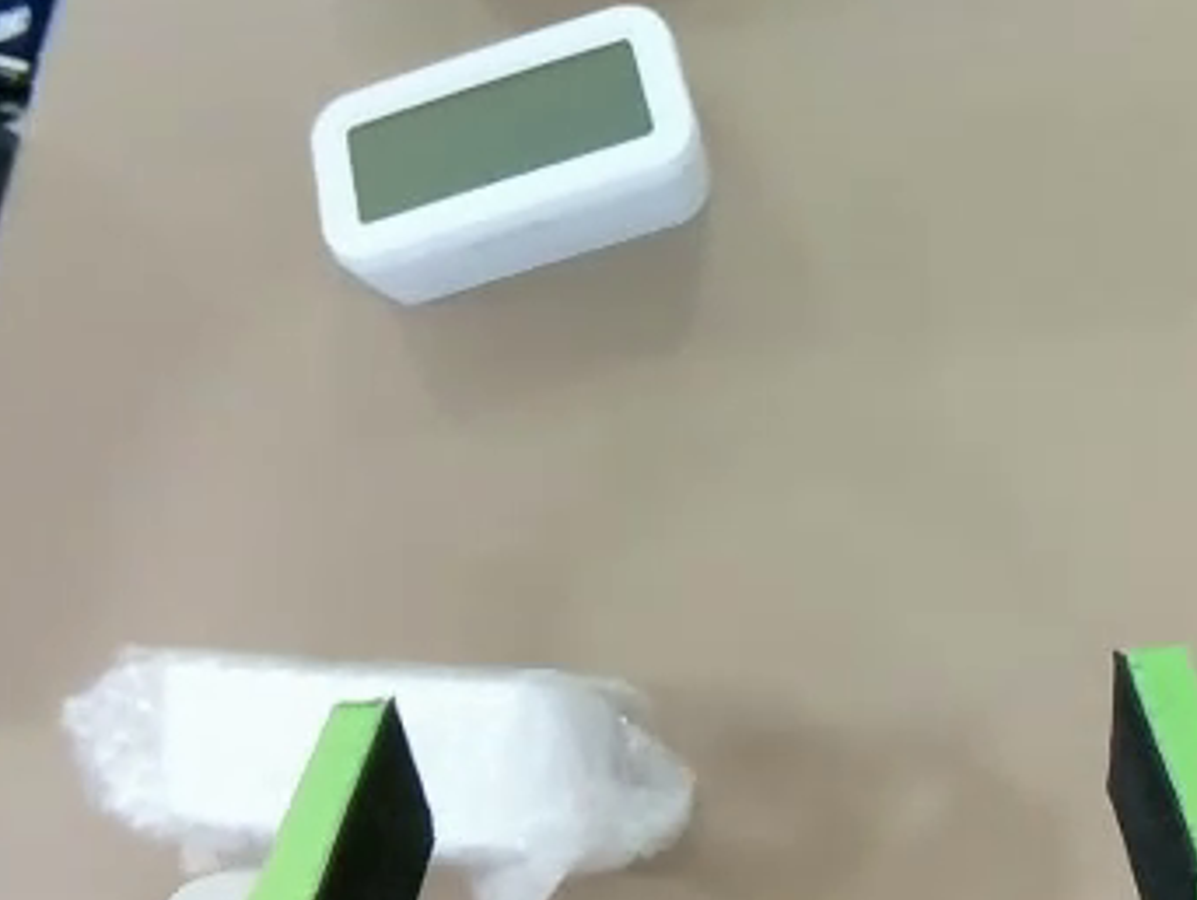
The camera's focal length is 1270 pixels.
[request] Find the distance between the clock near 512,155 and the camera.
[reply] 43 centimetres
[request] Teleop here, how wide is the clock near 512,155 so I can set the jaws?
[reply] 8 centimetres
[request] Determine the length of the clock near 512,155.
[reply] 14 centimetres
